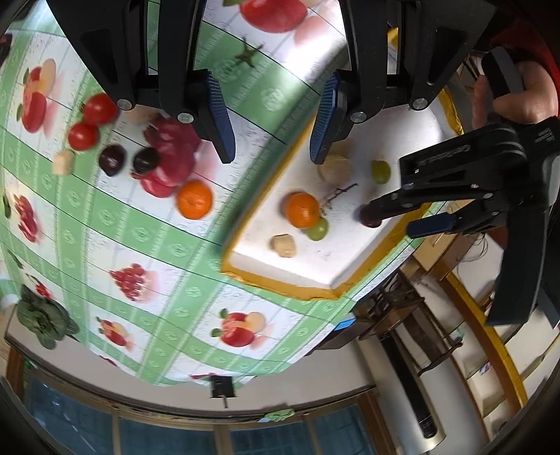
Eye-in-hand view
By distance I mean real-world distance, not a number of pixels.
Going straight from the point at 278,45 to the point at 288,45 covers 1.0 centimeters.
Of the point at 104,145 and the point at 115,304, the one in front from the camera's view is the point at 104,145.
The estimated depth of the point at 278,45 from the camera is 14.5 centimeters.
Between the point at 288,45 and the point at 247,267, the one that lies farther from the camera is the point at 247,267.
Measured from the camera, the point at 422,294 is 153.8 centimeters away.
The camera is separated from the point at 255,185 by 21.5 centimeters.
